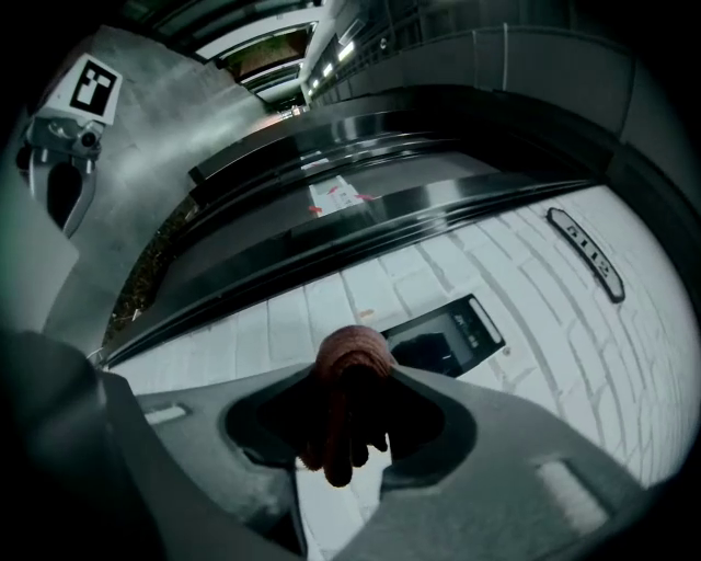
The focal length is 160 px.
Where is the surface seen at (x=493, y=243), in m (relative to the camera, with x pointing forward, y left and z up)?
(0.223, -0.237, 0.059)

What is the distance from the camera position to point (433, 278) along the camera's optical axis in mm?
213

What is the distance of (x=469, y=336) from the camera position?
14.1 centimetres

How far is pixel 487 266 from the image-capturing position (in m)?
0.204

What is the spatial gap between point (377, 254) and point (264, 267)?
0.173 metres

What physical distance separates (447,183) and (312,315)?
33.9cm

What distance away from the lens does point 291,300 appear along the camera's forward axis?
23.8cm

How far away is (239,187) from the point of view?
1003 mm

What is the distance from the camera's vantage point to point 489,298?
180 mm

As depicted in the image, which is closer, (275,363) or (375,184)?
(275,363)

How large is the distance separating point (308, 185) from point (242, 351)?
100.5 cm

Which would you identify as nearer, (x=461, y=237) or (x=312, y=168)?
(x=461, y=237)

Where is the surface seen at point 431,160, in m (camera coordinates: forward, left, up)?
(0.869, -0.513, 0.764)

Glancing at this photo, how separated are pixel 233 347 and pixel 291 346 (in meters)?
0.104

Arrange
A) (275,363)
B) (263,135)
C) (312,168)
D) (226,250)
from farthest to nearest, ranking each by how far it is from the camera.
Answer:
1. (263,135)
2. (312,168)
3. (226,250)
4. (275,363)

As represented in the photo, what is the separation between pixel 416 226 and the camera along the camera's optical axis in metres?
0.241

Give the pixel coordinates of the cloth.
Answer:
[348, 373]

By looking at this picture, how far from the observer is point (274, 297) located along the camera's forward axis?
0.812 ft
